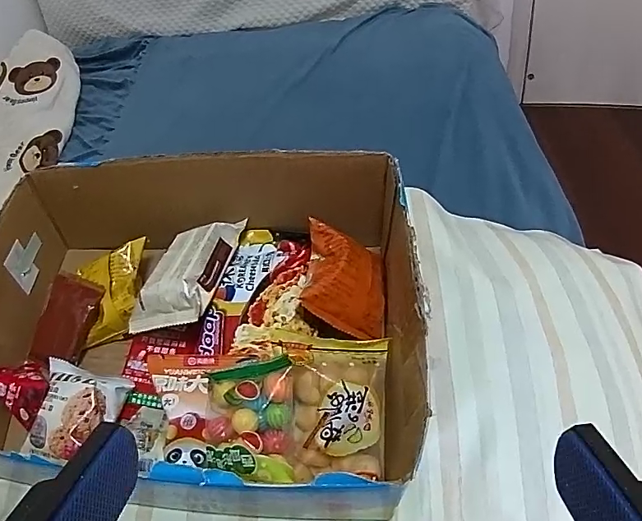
Query: How far back from the lens is the point at (421, 164) in feet? No need to be exact. Leave out the unit.
Result: 3
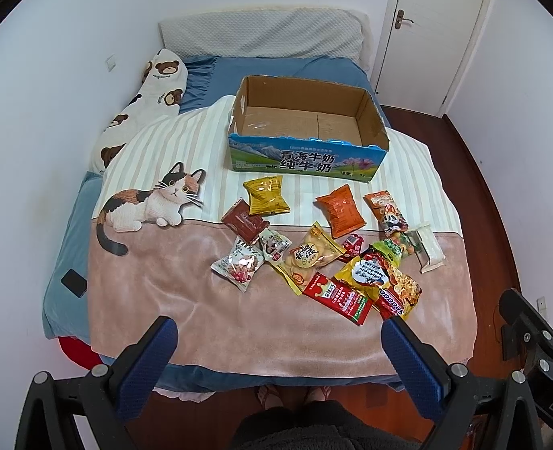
Query: How far back from the lens is the orange bag at (340, 211) in feet? No need to be exact. Leave out the unit.
Result: 2
